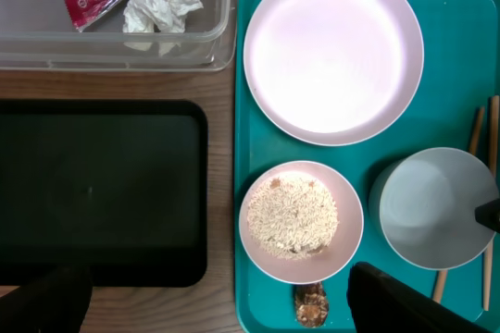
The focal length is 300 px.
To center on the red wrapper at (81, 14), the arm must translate left.
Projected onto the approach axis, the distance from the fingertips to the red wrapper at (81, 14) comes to 0.26m.
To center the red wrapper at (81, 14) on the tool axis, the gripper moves 0.14m left and 0.08m up.
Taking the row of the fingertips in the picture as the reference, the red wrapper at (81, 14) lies above it.
